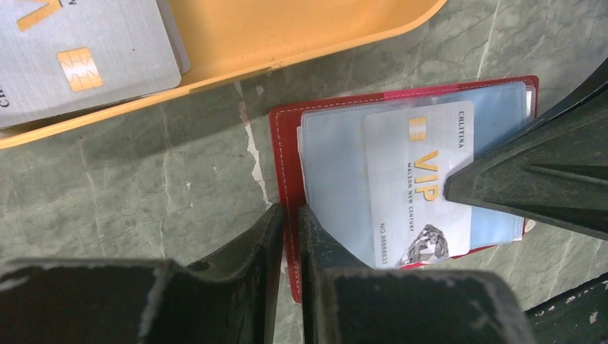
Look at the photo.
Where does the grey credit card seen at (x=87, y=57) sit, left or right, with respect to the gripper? left
